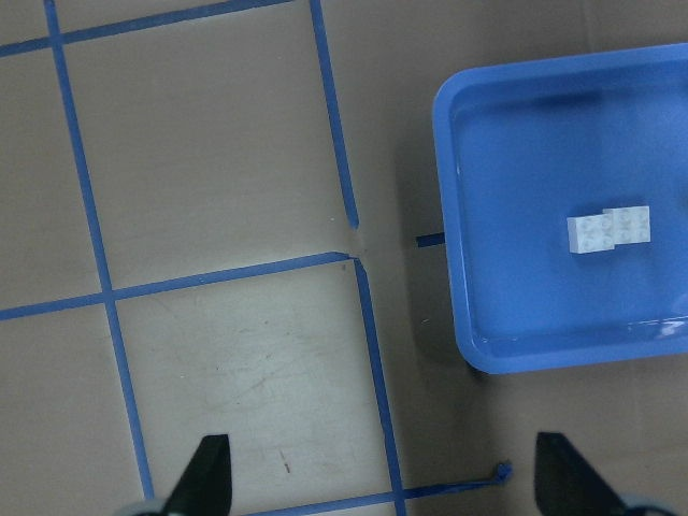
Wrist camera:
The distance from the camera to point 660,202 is 46.0 cm.
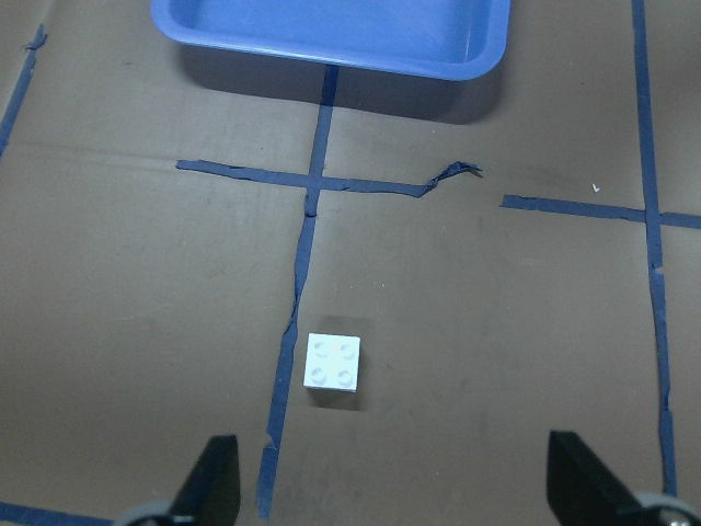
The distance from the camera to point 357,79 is 39.3 cm.
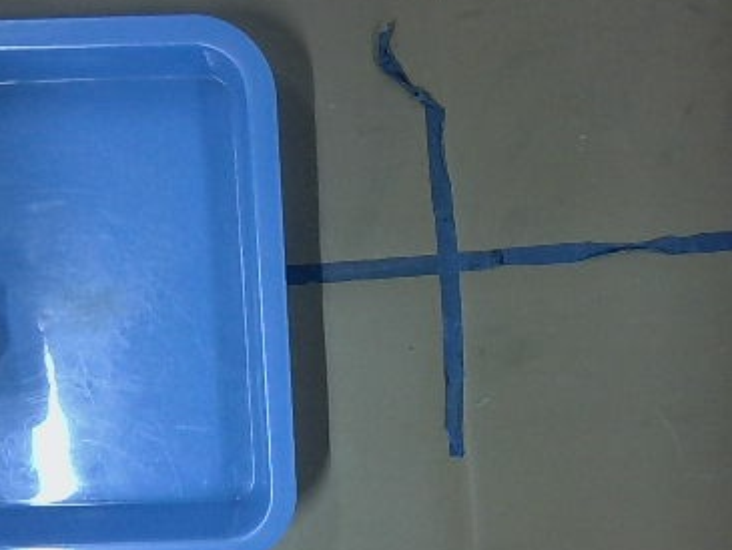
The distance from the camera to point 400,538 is 48.9 cm.
